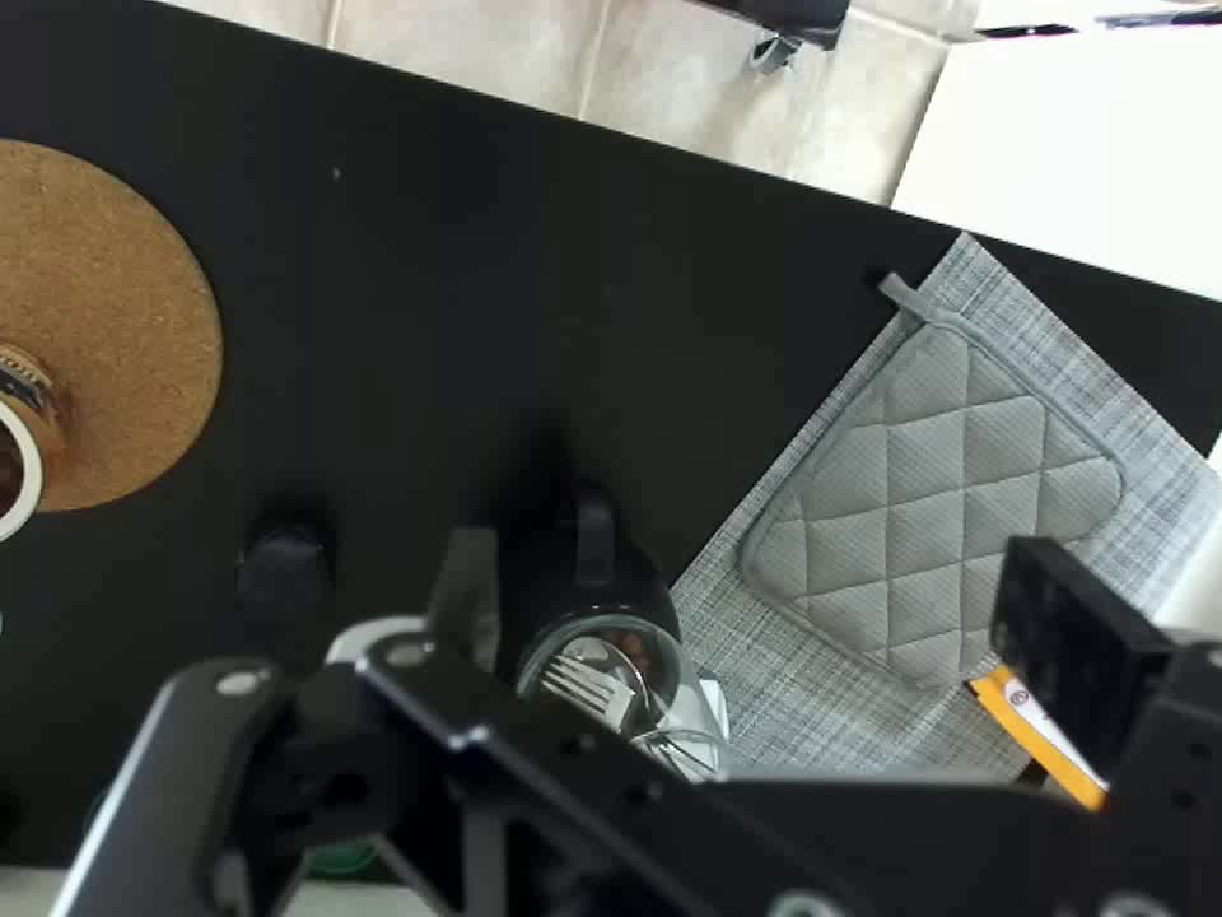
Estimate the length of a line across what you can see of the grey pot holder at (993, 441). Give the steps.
Real size ~ 24.1 cm
Edges: (880, 667), (1083, 343)
Apparent size = sqrt((1083 - 880)**2 + (667 - 343)**2) = 382 px
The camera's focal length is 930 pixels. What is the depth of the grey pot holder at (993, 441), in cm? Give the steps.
Depth = focal length * real size / apparent size = 930 * 24.1 / 382 = 58.7 cm
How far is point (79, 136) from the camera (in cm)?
43.2
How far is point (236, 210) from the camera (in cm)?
45.7
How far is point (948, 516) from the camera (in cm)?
59.1
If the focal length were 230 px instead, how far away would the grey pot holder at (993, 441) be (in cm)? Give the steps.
Depth = focal length * real size / apparent size = 230 * 24.1 / 382 = 14.5 cm
